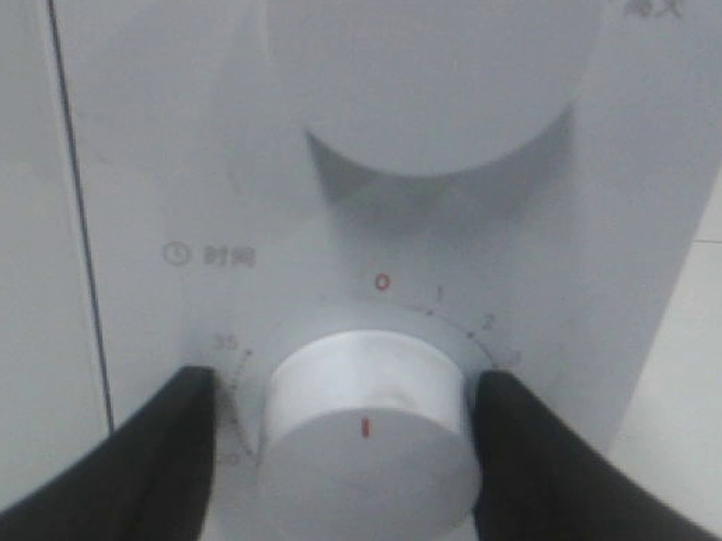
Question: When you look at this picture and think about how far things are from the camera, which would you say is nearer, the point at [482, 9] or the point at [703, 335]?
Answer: The point at [482, 9].

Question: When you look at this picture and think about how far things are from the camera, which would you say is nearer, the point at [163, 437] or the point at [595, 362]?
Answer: The point at [163, 437].

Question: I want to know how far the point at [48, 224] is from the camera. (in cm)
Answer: 10.7 cm.

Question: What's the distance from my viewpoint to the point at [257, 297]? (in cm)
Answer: 11.4 cm.

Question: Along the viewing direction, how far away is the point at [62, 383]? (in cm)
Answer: 12.5 cm.

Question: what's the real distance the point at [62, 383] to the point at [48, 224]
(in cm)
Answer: 3.3 cm.

